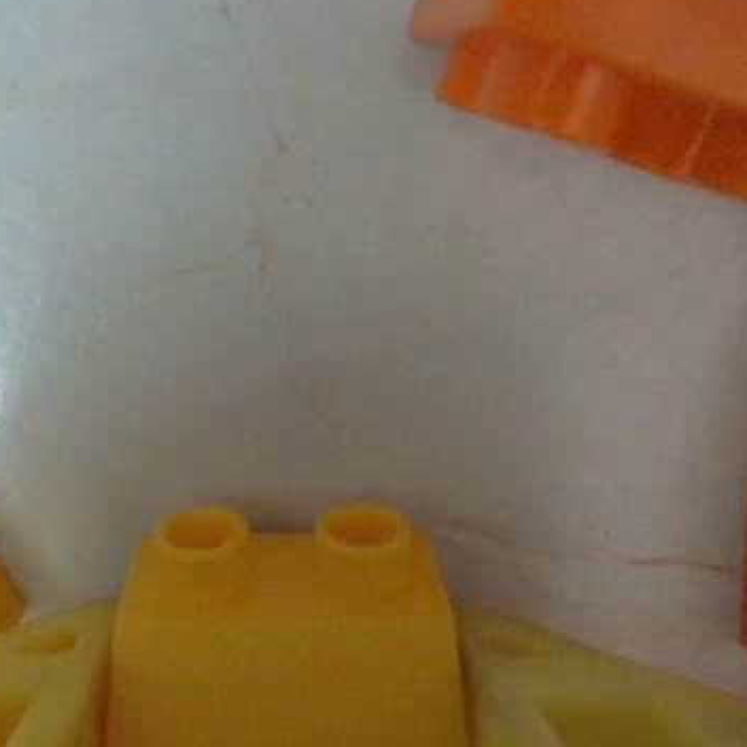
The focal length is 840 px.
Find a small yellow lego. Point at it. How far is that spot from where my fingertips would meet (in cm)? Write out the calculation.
Where the fingertips would meet: at (286, 642), depth ≈ 9.4 cm
Small yellow lego: at (283, 684), depth ≈ 7.3 cm
Forward = object depth − fingertip depth = 7.3 − 9.4 = -2.1 cm
Right of the fingertips ≈ -0.1 cm
Down from the fingertips ≈ -0.4 cm
Distance = √(forward² + right² + down²) = √((-2.1)² + (-0.1)² + (-0.4)²) = 2.1 cm
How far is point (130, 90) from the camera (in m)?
0.078
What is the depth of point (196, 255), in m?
0.083
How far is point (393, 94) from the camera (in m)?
0.078
